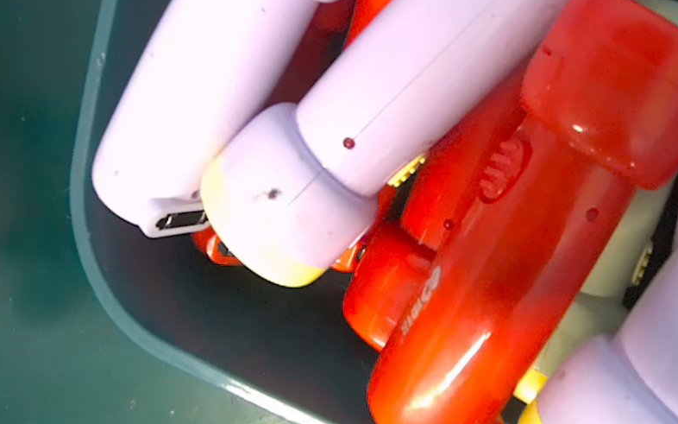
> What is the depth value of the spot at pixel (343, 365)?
around 7.6 inches
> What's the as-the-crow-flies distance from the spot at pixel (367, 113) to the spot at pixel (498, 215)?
around 1.7 inches
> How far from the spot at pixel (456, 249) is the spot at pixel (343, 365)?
around 2.6 inches
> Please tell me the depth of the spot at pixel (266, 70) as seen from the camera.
around 7.0 inches
